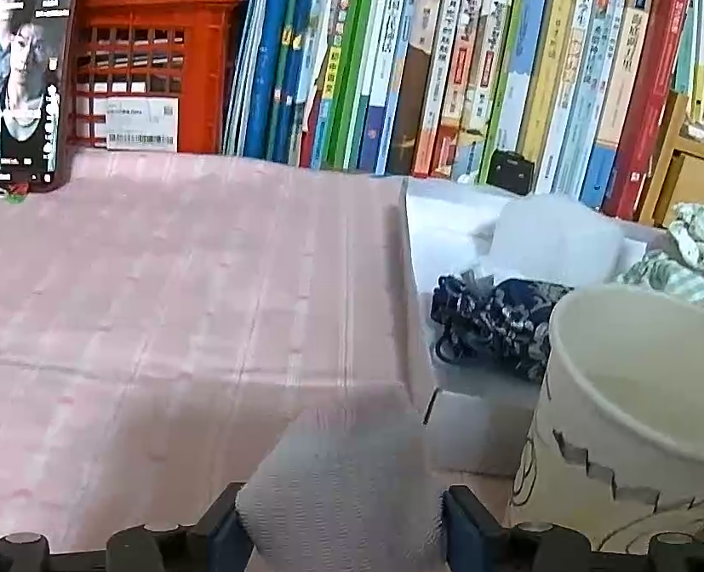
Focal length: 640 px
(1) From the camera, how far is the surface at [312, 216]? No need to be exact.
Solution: 411 millimetres
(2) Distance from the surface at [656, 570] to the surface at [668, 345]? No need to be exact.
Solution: 114 millimetres
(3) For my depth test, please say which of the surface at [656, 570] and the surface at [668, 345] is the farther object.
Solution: the surface at [668, 345]
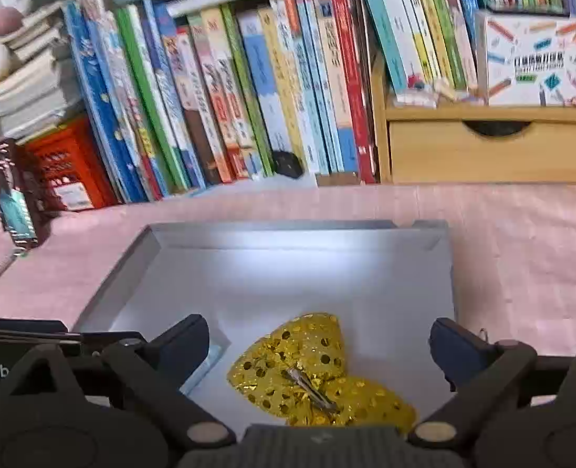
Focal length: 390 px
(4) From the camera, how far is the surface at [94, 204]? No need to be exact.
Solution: 515 millimetres
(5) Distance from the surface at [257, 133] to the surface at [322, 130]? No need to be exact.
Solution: 81 millimetres
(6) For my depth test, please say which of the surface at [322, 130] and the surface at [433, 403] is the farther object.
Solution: the surface at [322, 130]
